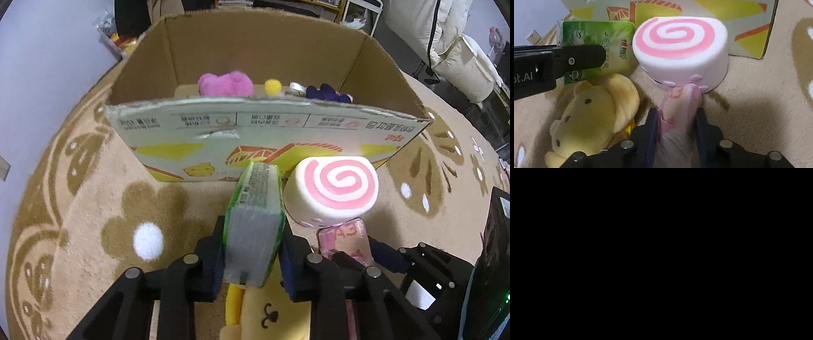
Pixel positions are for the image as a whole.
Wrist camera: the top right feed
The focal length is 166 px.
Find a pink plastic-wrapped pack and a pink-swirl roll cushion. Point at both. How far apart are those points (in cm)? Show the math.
Pink plastic-wrapped pack: at (673, 134), depth ≈ 10.8 cm
Pink-swirl roll cushion: at (682, 51), depth ≈ 11.6 cm
Gap in the image plane ≈ 5.7 cm
Depth gap = 11.6 - 10.8 = 0.8 cm
Straight-line distance = sqrt(gap in the image plane^2 + depth gap^2) = sqrt(5.7^2 + 0.8^2) = 5.8 cm
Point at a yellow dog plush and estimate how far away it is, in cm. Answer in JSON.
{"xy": [596, 104], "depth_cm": 12.3}
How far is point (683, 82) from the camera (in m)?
0.126
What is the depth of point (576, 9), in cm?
17.6
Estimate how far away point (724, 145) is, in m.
0.078
